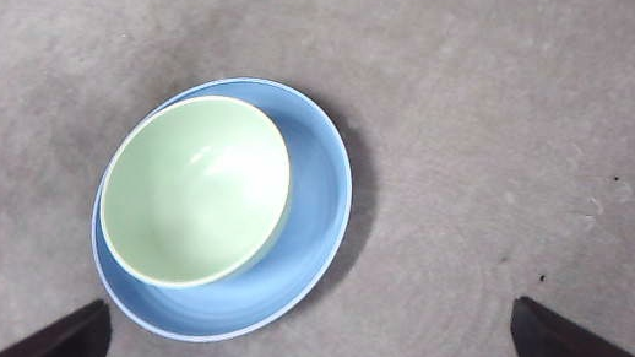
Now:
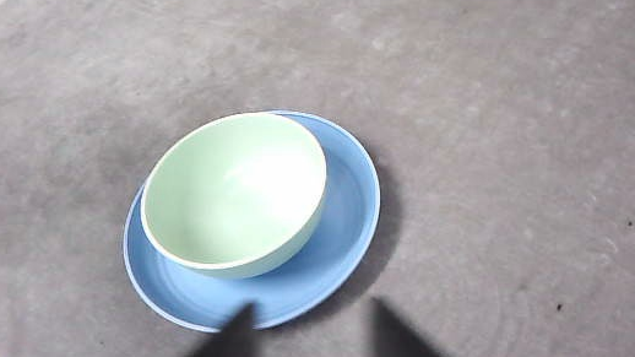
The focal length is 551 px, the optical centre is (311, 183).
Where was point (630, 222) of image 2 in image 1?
[617, 177]
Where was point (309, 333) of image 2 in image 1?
[294, 323]
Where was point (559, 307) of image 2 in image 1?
[542, 278]
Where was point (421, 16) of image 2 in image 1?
out of view
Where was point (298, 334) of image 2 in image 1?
[283, 325]
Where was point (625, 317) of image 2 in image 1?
[609, 284]
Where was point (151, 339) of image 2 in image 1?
[140, 341]
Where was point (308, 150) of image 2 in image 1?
[268, 134]
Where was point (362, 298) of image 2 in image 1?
[343, 282]
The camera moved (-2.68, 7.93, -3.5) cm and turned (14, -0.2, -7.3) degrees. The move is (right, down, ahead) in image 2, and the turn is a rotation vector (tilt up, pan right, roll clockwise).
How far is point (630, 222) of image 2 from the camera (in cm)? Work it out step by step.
In image 1: (617, 177)
Lens distortion: small
Without the rotation = (617, 177) rotated by (-14, 0.2, 7.3) degrees = (620, 355)
Parallax in y = 355 - 222 = 133 px
Pixels from centre = 355 - 183 = 172 px
Depth = (focal length * move down - pixels from centre * move ahead) / parallax = (551 * 7.93 - 172 * (-3.5)) / 133 = (4369.43 - (-602)) / 133 = 4971.43 / 133 = 37.4 cm
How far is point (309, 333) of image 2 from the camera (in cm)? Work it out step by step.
In image 1: (294, 323)
Lens distortion: small
Without the rotation = (294, 323) rotated by (-14, 0.2, 7.3) degrees = (266, 475)
Parallax in y = 475 - 333 = 142 px
Pixels from centre = 475 - 183 = 292 px
Depth = (focal length * move down - pixels from centre * move ahead) / parallax = (551 * 7.93 - 292 * (-3.5)) / 142 = (4369.43 - (-1022)) / 142 = 5391.43 / 142 = 38.0 cm
